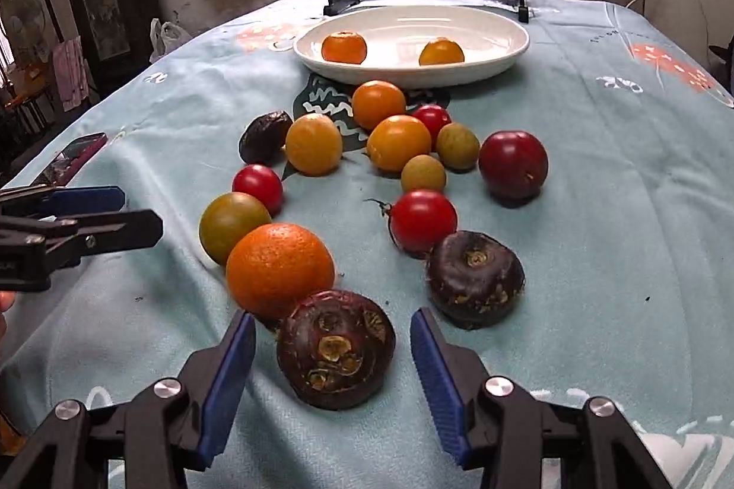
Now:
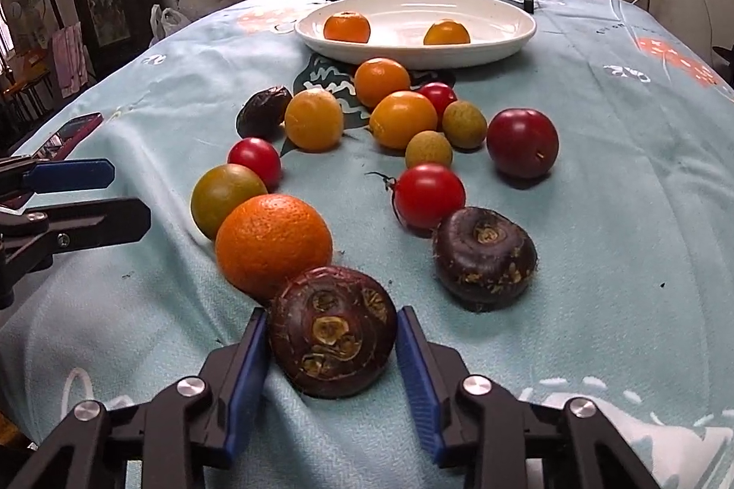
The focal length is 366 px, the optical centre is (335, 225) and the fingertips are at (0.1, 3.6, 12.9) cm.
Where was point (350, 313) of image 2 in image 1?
[353, 333]
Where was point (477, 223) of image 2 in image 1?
[467, 247]
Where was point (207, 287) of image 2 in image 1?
[216, 308]
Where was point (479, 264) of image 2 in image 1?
[468, 286]
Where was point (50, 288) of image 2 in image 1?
[66, 310]
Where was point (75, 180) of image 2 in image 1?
[89, 204]
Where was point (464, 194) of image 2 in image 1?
[456, 218]
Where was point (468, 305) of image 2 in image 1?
[458, 323]
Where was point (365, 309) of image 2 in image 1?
[366, 329]
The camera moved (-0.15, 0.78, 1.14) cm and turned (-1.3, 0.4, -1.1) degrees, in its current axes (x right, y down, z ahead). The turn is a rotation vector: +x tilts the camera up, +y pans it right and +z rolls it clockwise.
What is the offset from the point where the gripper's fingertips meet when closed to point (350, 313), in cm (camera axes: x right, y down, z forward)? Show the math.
Match in image 1: (353, 333)
Lens distortion: too large to triangulate
Depth by eye ≈ 11.0 cm
Right of the camera = (x - centre x) * depth / focal length = (350 - 335) * 11.0 / 366 = 0.5 cm
Down from the camera = (y - centre y) * depth / focal length = (313 - 225) * 11.0 / 366 = 2.6 cm
From the fingertips = (right, down, depth) - fingertips = (0.5, 2.6, 11.0) - (0.1, 3.6, 12.9) = (0.4, -1.0, -1.9) cm
Between the fingers? maybe
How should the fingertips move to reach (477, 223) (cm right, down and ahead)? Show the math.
Match in image 1: (467, 247)
Lens distortion: too large to triangulate
Depth by eye ≈ 13.6 cm
Right of the camera ≈ 5.6 cm
Down from the camera ≈ -0.1 cm
From the fingertips = (right, down, depth) - fingertips = (5.6, -0.1, 13.6) - (0.1, 3.6, 12.9) = (5.5, -3.7, 0.7) cm
Between the fingers? no
